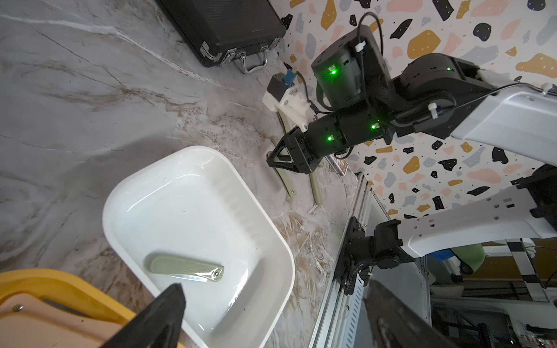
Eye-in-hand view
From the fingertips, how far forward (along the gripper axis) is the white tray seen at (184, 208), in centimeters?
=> about 17.7 cm
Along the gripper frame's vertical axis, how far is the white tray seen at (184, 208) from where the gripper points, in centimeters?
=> down: 7.5 cm
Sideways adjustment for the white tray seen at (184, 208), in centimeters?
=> left: 13.3 cm
